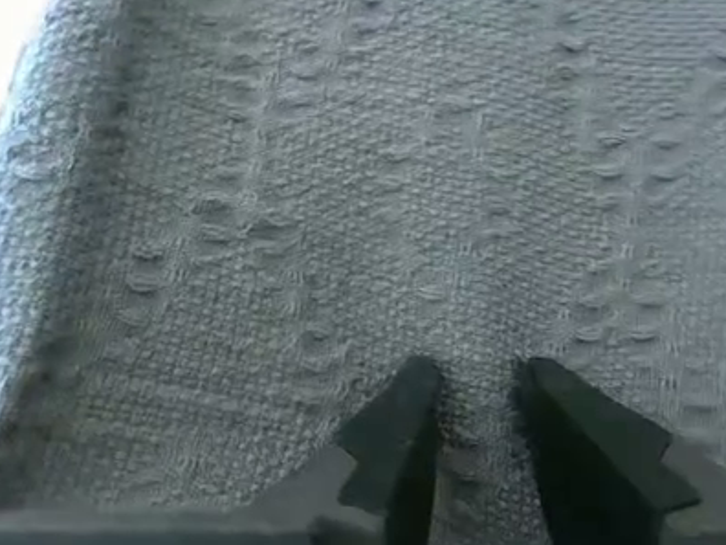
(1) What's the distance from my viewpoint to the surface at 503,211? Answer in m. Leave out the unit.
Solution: 0.111
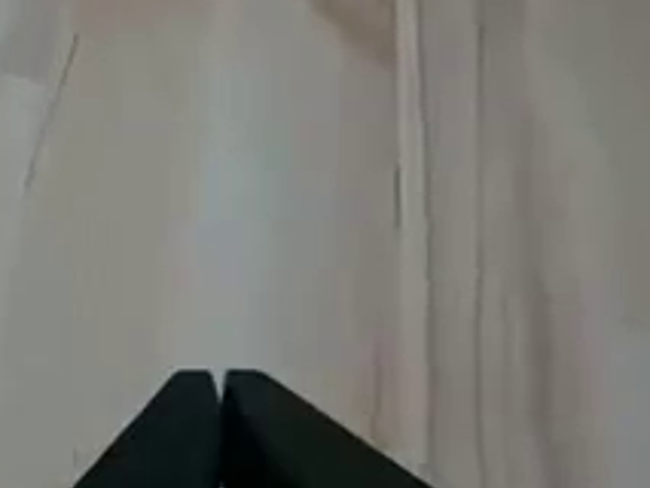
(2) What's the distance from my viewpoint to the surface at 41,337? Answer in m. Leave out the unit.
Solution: 0.217
